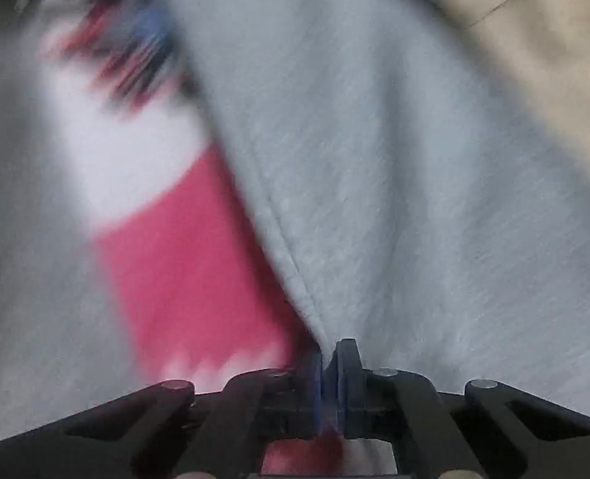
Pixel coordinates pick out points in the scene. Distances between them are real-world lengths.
Q1. Distance of pixel (76,116) relative to pixel (134,84)? A rough figure will do.
A1. 3 cm.

Q2. Camera-to-pixel (76,116) range? A rough figure will do.
A2. 18 cm.

Q3. Let me know the depth of pixel (493,447). A rough figure will do.
A3. 7 cm.

Q4. 10 cm: is pixel (552,12) farther than that from the camera? (Y/N)
A4. Y.

Q5. Estimate the distance from the camera to pixel (61,9). A rough figure will do.
A5. 19 cm.

Q6. Please verify whether the lens is less than 10 cm from pixel (583,427). (Y/N)
A6. Y.

Q7. Could you tell me how far apart pixel (552,12) and pixel (583,427) really are? A rough figure will do.
A7. 24 cm.

